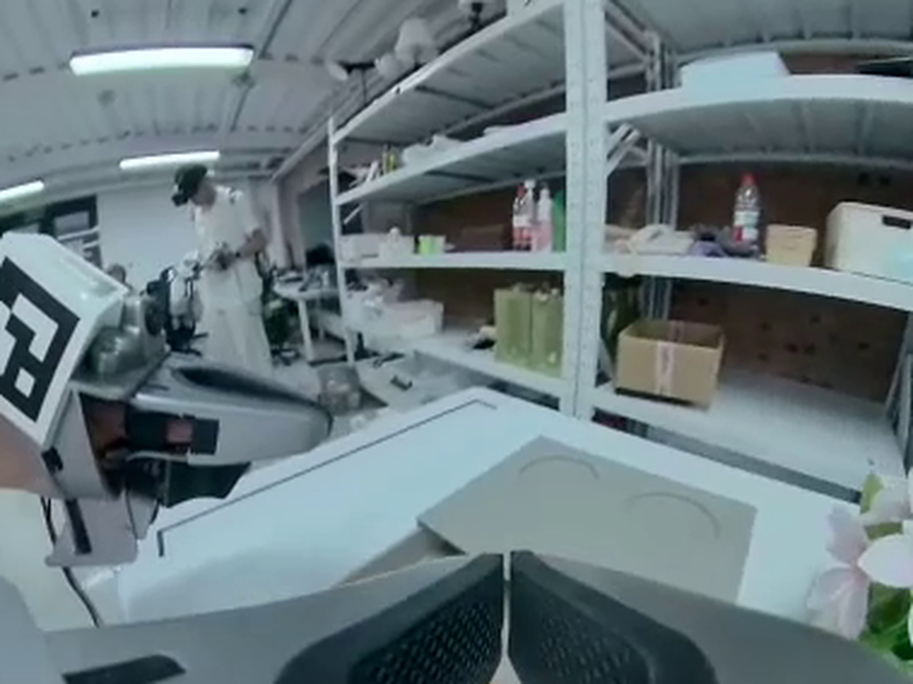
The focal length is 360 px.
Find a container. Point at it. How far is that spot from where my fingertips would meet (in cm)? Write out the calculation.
Where the fingertips would meet: pixel (484, 551), depth ≈ 10.7 cm
Container: pixel (666, 360), depth ≈ 94.8 cm
Forward = object depth − fingertip depth = 94.8 − 10.7 = 84.1 cm
Right of the fingertips ≈ 44.1 cm
Down from the fingertips ≈ -10.7 cm
Total distance = √(forward² + right² + down²) = √(84.1² + 44.1² + (-10.7)²) = 95.6 cm
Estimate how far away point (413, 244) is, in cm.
182.9
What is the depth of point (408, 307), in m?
1.966
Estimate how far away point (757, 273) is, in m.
0.715
